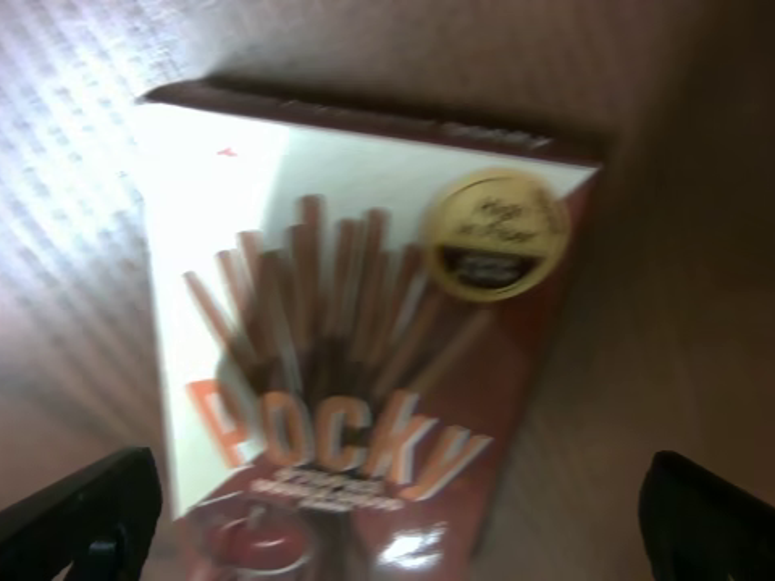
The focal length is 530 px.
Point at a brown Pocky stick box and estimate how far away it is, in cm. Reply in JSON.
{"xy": [362, 233], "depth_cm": 9.2}
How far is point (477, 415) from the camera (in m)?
0.112
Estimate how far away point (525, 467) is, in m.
0.155
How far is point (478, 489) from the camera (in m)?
0.124
